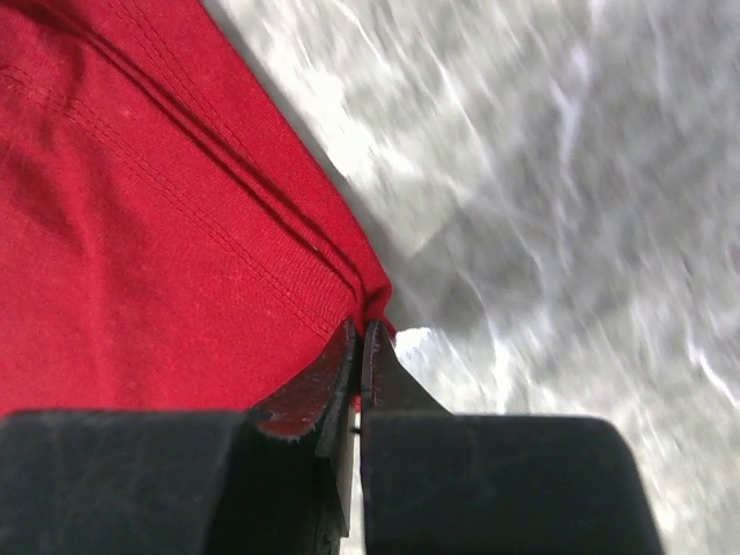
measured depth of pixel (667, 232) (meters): 0.118
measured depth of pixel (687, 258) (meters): 0.119
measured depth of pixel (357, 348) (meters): 0.121
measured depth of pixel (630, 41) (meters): 0.102
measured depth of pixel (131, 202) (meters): 0.155
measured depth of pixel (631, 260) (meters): 0.123
